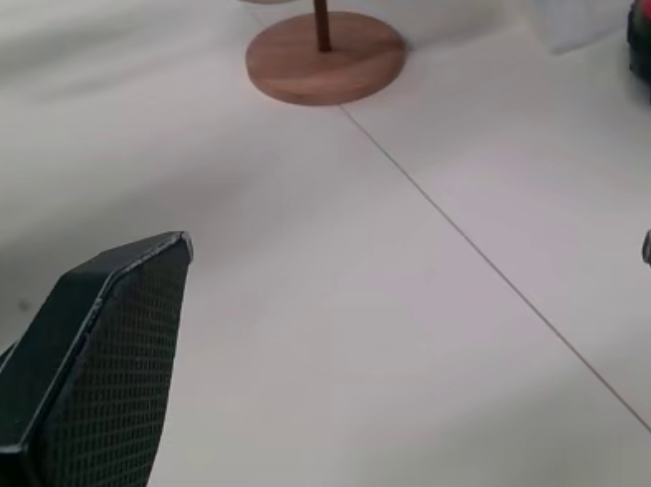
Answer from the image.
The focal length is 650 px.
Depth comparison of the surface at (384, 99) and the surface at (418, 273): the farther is the surface at (384, 99).
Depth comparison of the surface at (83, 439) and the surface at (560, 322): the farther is the surface at (560, 322).
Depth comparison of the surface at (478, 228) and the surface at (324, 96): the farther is the surface at (324, 96).
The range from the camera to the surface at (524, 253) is 40.7cm.
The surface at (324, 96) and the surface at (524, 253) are 21.2cm apart.
